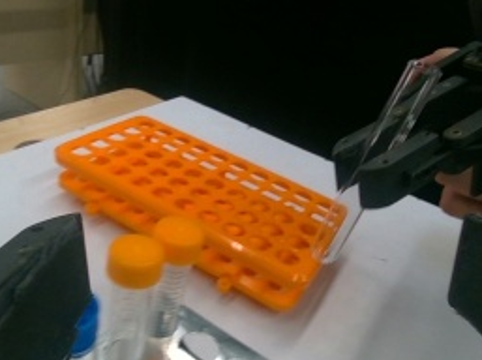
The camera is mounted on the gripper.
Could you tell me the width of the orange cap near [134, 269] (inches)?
0.8in
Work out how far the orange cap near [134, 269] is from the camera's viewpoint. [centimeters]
14.5cm
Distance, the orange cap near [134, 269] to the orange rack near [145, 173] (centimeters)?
21.3cm
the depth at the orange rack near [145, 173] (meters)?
0.346m
